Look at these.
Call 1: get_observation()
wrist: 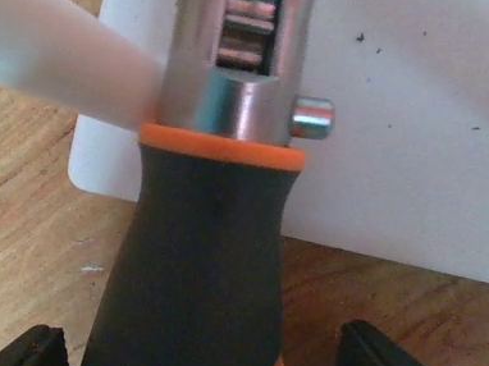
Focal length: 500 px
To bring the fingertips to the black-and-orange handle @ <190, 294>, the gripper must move 0.002 m to the left, 0.026 m up and 0.016 m back.
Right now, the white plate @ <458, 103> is 0.063 m from the gripper tips.
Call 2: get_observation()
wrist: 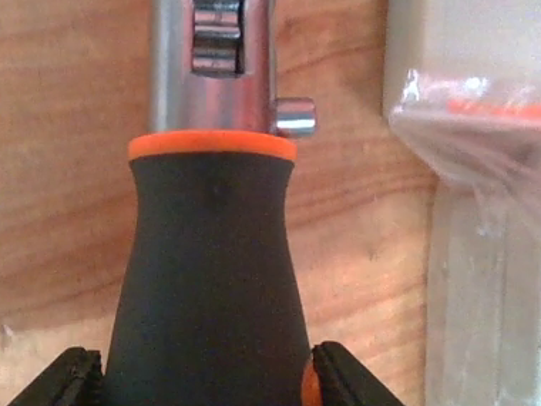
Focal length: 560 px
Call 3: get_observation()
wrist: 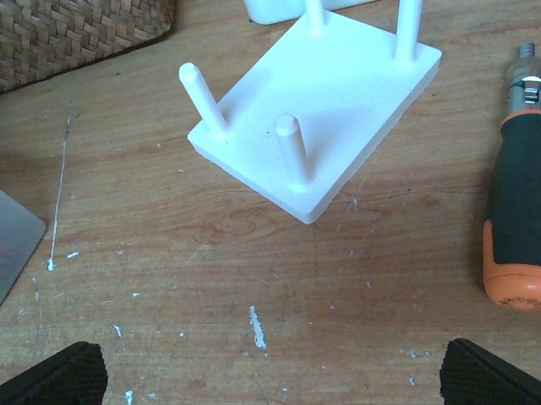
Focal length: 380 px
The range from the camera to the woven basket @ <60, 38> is 0.335 m.
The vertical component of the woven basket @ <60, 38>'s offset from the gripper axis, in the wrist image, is 0.075 m up.
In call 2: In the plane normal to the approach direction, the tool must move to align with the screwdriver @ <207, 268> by 0.000 m to the left and 0.023 m up.
